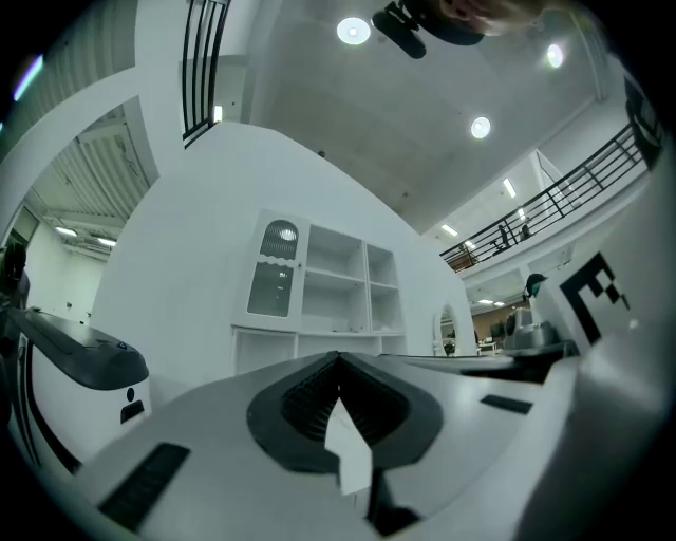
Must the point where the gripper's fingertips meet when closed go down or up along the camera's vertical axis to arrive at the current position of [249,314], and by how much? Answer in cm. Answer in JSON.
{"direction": "down", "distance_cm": 12.9}

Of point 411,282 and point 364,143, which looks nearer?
point 411,282

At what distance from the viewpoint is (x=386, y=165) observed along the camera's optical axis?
14.072ft

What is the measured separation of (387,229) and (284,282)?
1441 mm

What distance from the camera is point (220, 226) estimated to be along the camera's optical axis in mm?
939

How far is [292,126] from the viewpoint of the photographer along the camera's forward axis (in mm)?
3350

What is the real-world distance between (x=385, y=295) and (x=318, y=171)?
1.556 metres

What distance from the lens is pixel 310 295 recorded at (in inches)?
40.45

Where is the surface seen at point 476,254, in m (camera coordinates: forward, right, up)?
(3.943, 4.254, 0.532)

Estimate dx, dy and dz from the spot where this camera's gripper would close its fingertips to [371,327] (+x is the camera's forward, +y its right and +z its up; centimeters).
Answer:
(75.3, 18.2, -26.1)

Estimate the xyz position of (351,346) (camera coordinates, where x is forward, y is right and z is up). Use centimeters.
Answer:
(103.4, 9.4, -51.4)

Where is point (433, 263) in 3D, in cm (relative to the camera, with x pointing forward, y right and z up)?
(201.1, 132.9, 10.9)

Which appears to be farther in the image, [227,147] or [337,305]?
[227,147]

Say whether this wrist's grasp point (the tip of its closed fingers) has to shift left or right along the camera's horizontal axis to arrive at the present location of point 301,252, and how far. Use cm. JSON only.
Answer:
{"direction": "left", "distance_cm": 20.1}

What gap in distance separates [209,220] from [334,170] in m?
1.571

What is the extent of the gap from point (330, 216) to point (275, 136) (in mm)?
1508

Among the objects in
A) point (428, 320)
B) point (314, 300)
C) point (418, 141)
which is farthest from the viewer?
point (418, 141)

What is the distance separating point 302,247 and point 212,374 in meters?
0.840

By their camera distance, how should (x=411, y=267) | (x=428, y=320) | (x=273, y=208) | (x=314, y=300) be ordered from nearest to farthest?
(x=314, y=300), (x=273, y=208), (x=428, y=320), (x=411, y=267)

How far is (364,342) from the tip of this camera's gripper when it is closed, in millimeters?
1102

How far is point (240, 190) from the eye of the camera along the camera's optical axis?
111.5 centimetres

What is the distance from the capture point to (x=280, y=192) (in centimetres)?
128.8

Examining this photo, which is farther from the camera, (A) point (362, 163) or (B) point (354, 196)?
(A) point (362, 163)

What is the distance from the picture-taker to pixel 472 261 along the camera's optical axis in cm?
388.2

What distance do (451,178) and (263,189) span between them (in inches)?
219.31

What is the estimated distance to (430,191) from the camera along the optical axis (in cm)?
469.6

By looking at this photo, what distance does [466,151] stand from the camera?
3.200m
